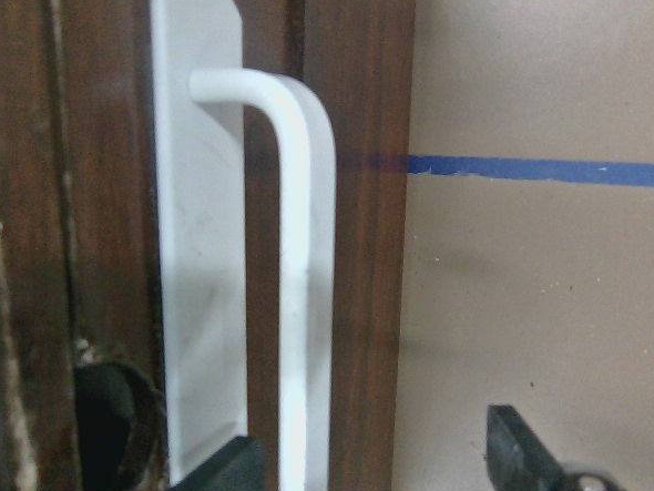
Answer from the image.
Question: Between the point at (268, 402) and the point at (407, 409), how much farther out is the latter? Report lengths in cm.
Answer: 12.3

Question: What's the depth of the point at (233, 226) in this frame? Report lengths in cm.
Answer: 13.3

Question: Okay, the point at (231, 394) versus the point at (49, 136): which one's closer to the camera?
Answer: point at (49, 136)

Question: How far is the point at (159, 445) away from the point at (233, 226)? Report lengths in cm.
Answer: 5.7

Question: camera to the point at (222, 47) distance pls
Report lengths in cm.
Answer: 12.2

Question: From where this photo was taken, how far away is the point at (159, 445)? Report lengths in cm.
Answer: 12.7

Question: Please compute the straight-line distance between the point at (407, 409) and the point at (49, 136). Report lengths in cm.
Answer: 24.7

